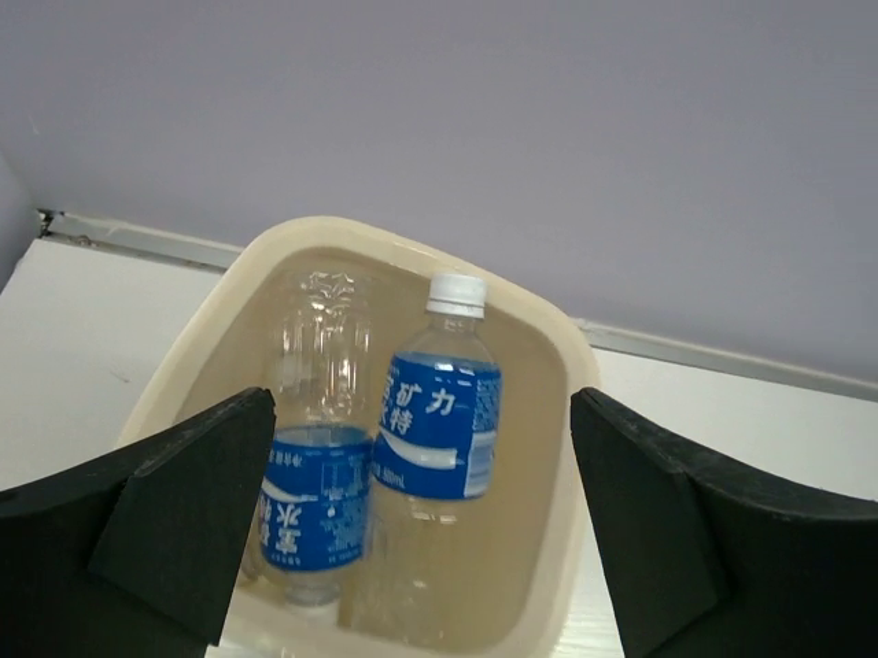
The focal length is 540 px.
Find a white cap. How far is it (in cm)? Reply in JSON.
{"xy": [456, 294], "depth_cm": 29.3}
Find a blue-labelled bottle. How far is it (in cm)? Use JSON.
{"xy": [441, 411], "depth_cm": 26.9}
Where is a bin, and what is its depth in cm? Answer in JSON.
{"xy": [526, 551], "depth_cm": 25.1}
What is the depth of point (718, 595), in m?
0.07
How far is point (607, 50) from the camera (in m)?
0.38
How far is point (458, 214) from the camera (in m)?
0.53
